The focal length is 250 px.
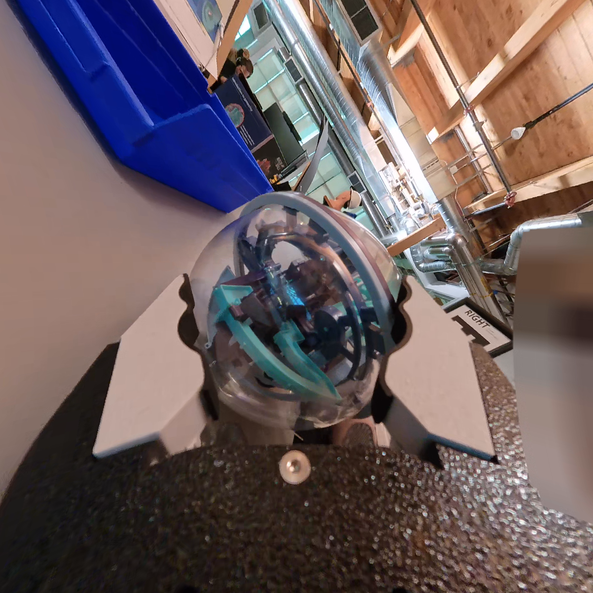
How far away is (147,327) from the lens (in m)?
0.091

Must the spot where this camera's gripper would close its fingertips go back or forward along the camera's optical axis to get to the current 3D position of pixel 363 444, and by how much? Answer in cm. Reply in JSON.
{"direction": "back", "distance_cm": 9.6}

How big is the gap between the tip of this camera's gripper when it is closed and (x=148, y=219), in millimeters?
172

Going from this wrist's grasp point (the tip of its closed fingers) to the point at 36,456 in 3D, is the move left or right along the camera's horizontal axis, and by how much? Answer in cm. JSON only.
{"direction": "left", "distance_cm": 5.8}

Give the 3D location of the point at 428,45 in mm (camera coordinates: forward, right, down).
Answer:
(3323, 1759, -3352)

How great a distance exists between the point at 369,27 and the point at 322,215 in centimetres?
453.8

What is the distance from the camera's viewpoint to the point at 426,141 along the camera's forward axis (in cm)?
340.4

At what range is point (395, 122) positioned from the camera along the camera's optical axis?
11.183ft

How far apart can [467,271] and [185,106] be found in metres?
4.081

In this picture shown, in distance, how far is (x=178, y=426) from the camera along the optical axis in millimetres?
62

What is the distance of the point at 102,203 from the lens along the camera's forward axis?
18.8 cm

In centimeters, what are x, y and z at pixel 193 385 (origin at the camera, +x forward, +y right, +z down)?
(7.0, -2.9, 2.5)

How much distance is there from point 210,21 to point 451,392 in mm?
614

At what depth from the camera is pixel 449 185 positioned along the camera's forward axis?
3.482m

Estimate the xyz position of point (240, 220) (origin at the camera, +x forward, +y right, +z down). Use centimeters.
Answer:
(14.9, -3.4, -4.5)

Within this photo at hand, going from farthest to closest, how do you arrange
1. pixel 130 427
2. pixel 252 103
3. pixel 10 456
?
pixel 252 103
pixel 10 456
pixel 130 427

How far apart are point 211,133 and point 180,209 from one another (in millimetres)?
99

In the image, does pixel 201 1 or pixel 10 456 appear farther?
pixel 201 1

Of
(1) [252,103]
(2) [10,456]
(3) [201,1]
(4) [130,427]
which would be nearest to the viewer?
(4) [130,427]

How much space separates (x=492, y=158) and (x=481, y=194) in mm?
1508

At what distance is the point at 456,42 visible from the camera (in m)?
2.930

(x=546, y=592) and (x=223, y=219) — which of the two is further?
(x=223, y=219)

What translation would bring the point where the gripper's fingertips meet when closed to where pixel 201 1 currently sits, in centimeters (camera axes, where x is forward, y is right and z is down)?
(22.4, -14.4, -43.3)

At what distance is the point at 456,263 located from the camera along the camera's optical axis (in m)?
3.660

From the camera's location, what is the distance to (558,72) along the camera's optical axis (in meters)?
2.226

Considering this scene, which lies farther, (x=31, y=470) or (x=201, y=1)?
(x=201, y=1)

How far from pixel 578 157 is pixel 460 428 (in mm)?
3899
